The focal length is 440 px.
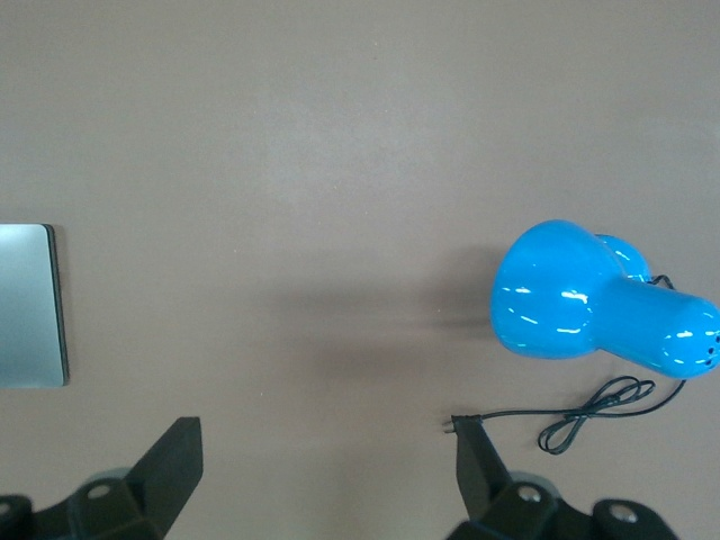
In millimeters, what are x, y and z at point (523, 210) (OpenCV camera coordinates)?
(201, -76, 542)

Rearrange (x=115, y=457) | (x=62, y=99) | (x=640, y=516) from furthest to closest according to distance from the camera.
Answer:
(x=115, y=457), (x=62, y=99), (x=640, y=516)

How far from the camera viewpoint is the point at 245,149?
530 mm

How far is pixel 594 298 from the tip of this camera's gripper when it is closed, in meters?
0.212

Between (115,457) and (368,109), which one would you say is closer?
(368,109)

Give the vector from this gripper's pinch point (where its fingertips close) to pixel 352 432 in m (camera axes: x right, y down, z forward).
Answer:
(-0.003, 0.156, 0.420)

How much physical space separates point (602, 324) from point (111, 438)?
612 millimetres

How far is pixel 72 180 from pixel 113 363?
239 millimetres

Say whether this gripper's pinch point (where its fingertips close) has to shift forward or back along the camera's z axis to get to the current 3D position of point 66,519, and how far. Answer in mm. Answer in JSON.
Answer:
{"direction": "back", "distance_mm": 66}

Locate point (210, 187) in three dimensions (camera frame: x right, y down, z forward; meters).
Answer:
(-0.188, -0.104, 0.537)

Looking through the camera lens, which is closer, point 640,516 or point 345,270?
point 640,516

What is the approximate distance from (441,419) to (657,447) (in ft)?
0.983

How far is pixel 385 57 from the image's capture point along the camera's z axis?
1.691 feet

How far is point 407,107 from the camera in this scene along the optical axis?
1.718 ft

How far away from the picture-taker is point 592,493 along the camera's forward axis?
59.8 cm

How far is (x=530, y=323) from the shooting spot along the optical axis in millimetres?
315

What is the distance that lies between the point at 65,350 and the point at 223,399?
0.705ft

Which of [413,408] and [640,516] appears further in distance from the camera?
[413,408]

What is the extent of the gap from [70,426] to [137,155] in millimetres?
375

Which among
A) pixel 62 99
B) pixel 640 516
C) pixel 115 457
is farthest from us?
pixel 115 457

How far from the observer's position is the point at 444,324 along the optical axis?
563mm

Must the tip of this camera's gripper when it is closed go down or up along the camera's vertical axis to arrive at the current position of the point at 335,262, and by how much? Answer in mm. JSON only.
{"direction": "up", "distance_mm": 71}

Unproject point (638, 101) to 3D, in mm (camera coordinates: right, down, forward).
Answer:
(334, -206, 523)

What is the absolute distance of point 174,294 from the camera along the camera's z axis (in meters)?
0.556

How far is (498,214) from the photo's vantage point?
54.2cm

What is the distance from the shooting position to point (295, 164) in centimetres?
53.3

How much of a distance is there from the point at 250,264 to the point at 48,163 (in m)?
0.276
